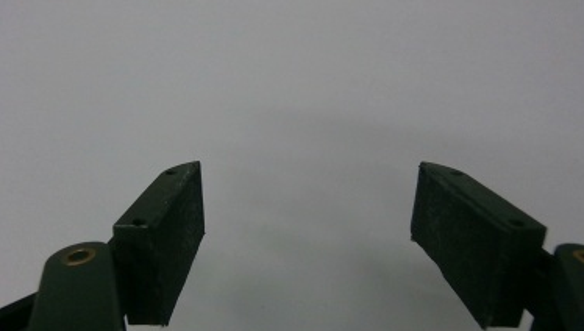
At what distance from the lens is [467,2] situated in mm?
218

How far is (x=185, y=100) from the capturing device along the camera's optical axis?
17.4 centimetres

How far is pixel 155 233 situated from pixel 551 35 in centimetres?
23.2

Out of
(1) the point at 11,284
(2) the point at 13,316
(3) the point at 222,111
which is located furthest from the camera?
(3) the point at 222,111

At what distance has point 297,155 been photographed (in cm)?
15.0

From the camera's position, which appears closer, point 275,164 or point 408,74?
point 275,164

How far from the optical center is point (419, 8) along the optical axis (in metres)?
0.216

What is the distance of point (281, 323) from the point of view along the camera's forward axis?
11.0 cm

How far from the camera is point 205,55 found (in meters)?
0.196

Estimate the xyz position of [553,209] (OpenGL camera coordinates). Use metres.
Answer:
(0.098, -0.017, -0.131)

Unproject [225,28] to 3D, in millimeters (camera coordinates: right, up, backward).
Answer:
(-42, 86, -212)

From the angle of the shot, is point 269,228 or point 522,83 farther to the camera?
point 522,83

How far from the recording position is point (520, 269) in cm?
6.7

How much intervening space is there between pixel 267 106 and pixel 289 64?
0.112ft

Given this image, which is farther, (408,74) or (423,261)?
(408,74)

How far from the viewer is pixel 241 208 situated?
13.5cm

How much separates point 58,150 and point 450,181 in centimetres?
16.7

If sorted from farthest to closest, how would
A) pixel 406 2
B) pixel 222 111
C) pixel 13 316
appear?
pixel 406 2 → pixel 222 111 → pixel 13 316

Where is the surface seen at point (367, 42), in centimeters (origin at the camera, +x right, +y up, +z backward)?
(4.4, 7.1, -19.7)

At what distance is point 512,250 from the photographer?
66mm

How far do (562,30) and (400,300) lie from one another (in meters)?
0.188

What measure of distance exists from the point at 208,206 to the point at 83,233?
50 mm

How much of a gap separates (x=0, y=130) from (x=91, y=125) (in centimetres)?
4.8
